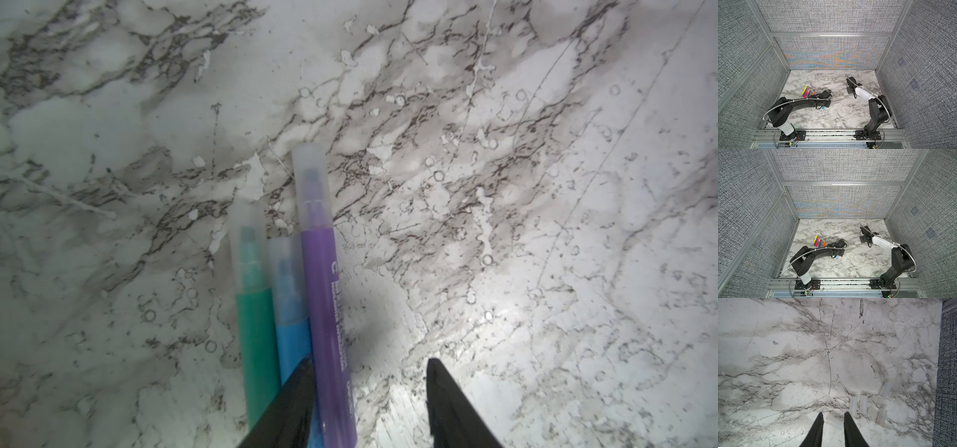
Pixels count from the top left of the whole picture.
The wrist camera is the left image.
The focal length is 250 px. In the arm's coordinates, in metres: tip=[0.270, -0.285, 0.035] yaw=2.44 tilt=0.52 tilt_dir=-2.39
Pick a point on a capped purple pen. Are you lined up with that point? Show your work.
Capped purple pen: at (327, 310)
Spot straight below the gripper: (363, 341)
Gap right in the image ≈ -0.016 m
Gap up in the image ≈ 0.017 m
Image right, in the arm's axes = (cos(yaw), sin(yaw)) = (cos(2.44), sin(2.44)) = (-0.764, 0.645)
Image up, in the arm's axes = (-sin(yaw), cos(yaw)) = (-0.645, -0.764)
Move = gap right * image right + gap up * image up = -0.016 * (-0.764, 0.645) + 0.017 * (-0.645, -0.764) = (0.001, -0.023) m
Target = tip + move = (0.270, -0.285) + (0.001, -0.023) = (0.271, -0.308) m
Distance to move = sqrt(0.001^2 + (-0.023)^2) = 0.023 m
Lined up (within 0.02 m)? 0.023 >= 0.02, so no
